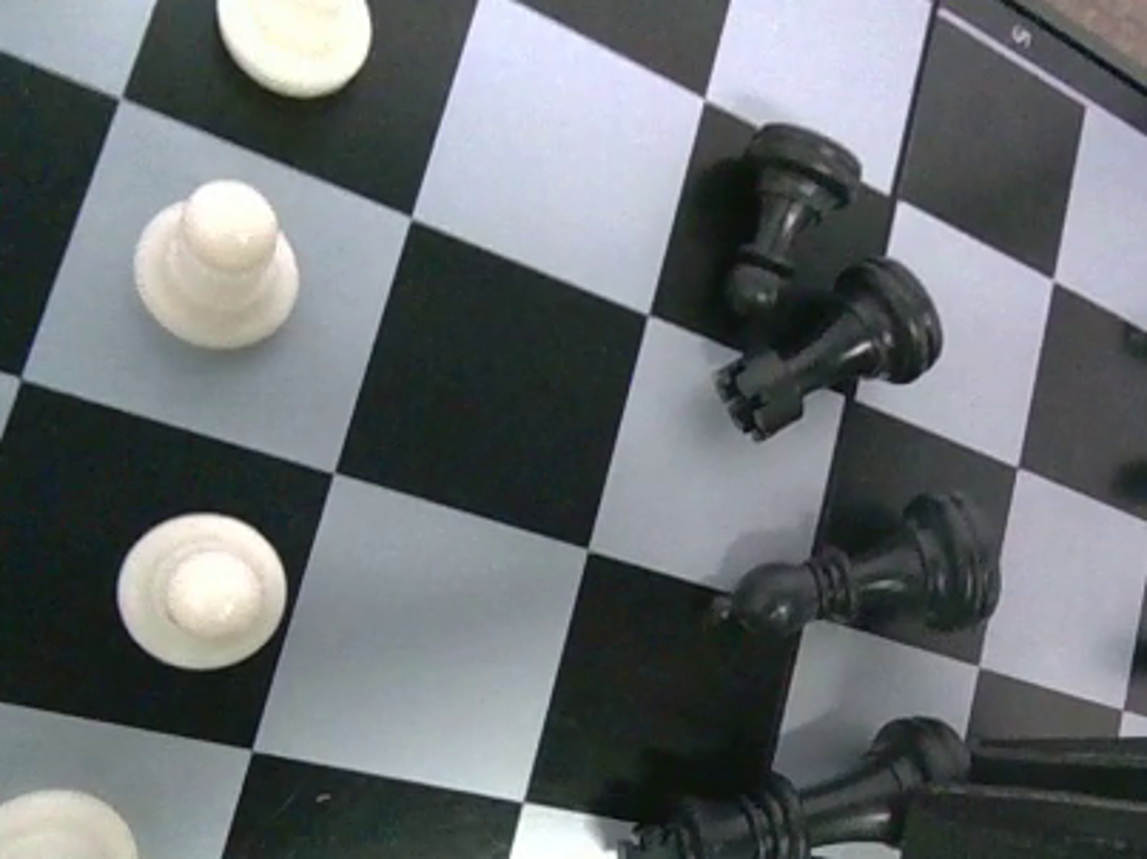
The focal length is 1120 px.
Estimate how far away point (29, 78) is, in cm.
11.3
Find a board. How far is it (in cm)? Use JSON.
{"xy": [482, 450], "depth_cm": 13.4}
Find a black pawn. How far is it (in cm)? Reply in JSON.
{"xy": [880, 331], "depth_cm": 14.5}
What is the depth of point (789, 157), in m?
0.141
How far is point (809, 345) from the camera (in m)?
0.145
